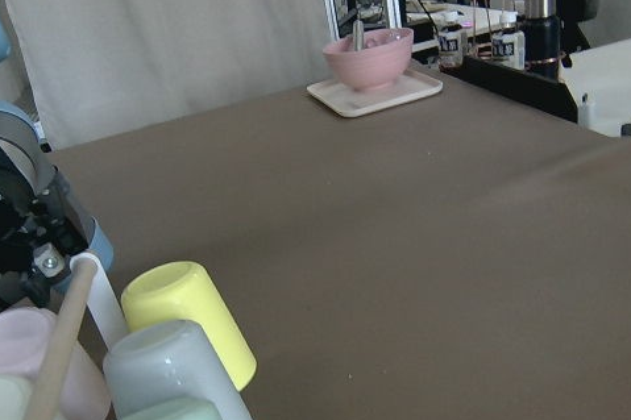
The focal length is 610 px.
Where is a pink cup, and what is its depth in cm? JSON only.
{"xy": [9, 346], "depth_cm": 35.8}
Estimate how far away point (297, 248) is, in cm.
74.9
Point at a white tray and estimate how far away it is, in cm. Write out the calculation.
Position in the image: (412, 84)
Edges: (320, 100), (442, 86)
Size in the image = sqrt((442 - 320)^2 + (100 - 86)^2) = 123 px
Actual size ≈ 25.1 cm
Depth = focal length * actual size / size in the image = 610 * 25.1 / 123 = 124.5 cm
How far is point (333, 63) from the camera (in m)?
1.287
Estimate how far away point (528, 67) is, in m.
1.212
